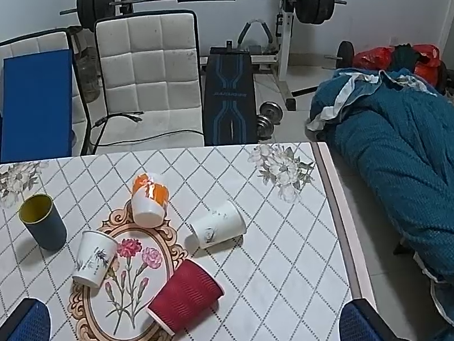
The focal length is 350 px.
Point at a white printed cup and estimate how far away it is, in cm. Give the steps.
Pixel: (95, 259)
Edge pixels: (86, 286), (102, 233)
Size in pixels = √((102 - 86)² + (286 - 233)²) = 55 px
Actual size ≈ 9.7 cm
Depth = focal length × actual size / size in pixels = 350 × 9.7 / 55 = 61.7 cm
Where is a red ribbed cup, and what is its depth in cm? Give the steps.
Pixel: (184, 295)
Edge pixels: (163, 324), (208, 274)
Size in pixels = √((208 - 163)² + (324 - 274)²) = 67 px
Actual size ≈ 10.5 cm
Depth = focal length × actual size / size in pixels = 350 × 10.5 / 67 = 54.9 cm
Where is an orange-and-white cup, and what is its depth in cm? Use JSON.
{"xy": [149, 199], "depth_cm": 65.5}
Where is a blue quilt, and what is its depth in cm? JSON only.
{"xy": [446, 202], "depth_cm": 108.1}
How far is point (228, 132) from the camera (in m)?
1.779
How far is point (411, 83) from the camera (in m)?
1.686
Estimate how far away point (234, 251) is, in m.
0.651
